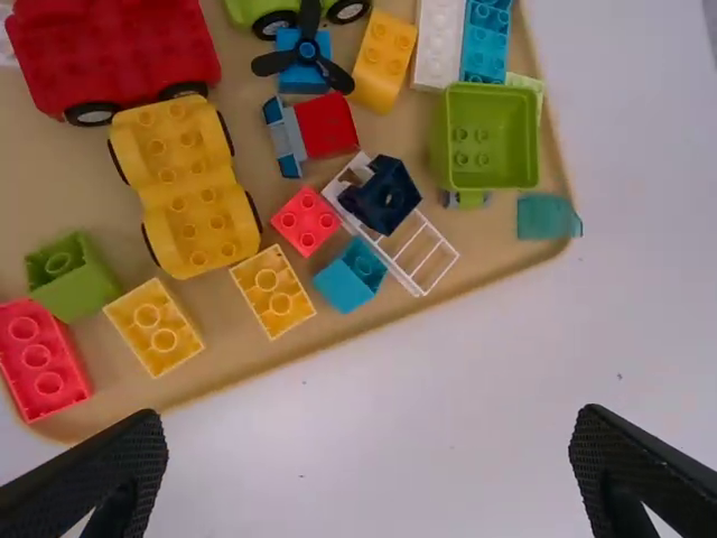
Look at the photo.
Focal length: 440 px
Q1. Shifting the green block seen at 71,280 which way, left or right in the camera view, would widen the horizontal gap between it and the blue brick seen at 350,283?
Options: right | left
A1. left

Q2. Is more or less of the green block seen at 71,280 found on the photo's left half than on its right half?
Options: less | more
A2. more

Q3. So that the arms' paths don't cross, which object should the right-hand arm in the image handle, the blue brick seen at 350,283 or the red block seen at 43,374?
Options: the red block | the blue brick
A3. the blue brick

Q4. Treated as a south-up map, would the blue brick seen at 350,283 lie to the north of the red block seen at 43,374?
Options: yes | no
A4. no

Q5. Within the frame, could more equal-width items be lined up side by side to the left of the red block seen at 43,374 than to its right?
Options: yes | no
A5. no

